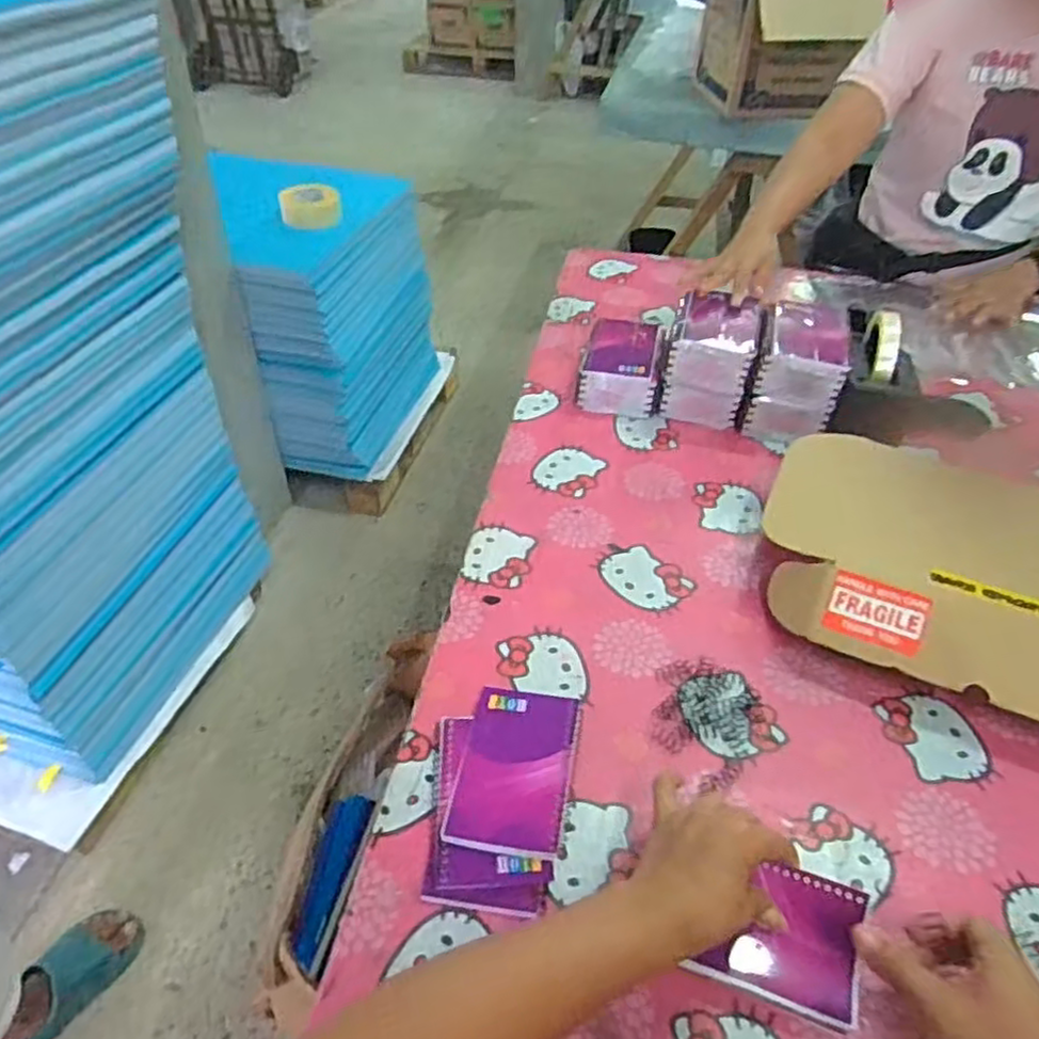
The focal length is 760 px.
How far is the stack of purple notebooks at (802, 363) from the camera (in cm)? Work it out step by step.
Opposite edges: (790, 303), (790, 440)
True span: about 16.2 cm
Span in pixels = 440 - 303 = 137 px
Distance = focal length * true span / span in pixels = 760 * 16.2 / 137 = 89.9 cm
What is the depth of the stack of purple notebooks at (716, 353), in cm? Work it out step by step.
Opposite edges: (724, 293), (693, 424)
True span: about 16.0 cm
Span in pixels = sqrt((724 - 693)^2 + (424 - 293)^2) = 135 px
Distance = focal length * true span / span in pixels = 760 * 16.0 / 135 = 90.1 cm
